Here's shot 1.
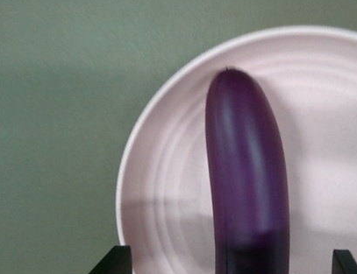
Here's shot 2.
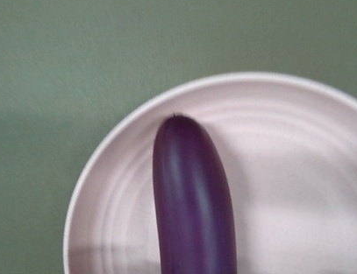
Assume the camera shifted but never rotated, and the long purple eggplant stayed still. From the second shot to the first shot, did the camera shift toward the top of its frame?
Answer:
No
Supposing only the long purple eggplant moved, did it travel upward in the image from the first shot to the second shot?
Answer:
No
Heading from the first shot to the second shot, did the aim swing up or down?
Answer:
Up
